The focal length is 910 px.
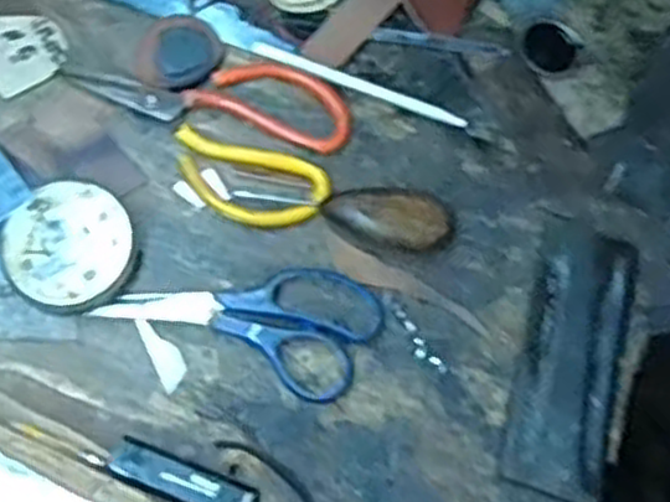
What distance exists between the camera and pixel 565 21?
2.043 feet

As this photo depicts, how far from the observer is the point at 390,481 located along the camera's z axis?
521mm

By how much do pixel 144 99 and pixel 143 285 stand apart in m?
0.12

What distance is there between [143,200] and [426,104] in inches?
7.54

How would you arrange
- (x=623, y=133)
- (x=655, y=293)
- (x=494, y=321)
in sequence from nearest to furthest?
1. (x=494, y=321)
2. (x=623, y=133)
3. (x=655, y=293)

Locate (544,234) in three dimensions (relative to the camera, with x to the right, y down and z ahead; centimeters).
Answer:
(12.2, -1.1, 56.6)

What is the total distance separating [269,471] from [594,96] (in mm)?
319

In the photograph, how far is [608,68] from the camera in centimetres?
62.0

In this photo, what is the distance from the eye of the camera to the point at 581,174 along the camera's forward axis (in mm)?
594

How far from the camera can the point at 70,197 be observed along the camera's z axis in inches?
20.31

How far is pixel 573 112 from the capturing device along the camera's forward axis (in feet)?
2.01

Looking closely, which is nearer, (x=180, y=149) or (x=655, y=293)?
(x=180, y=149)

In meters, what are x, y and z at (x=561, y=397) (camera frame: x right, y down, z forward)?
(0.122, 0.078, 0.535)

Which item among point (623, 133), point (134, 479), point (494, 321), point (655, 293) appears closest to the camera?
point (134, 479)

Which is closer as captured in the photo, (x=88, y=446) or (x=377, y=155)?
(x=88, y=446)

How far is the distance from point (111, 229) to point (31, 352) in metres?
0.09

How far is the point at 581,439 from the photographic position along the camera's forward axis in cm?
52.7

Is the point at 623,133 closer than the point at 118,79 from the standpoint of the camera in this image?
No

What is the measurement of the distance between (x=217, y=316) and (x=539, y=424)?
184mm

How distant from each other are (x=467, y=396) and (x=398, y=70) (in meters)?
0.21

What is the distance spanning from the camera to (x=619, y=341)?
0.55m

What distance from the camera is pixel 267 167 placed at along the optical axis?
55.4cm

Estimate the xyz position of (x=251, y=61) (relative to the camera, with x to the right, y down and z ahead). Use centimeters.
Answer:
(-5.3, -12.1, 57.2)
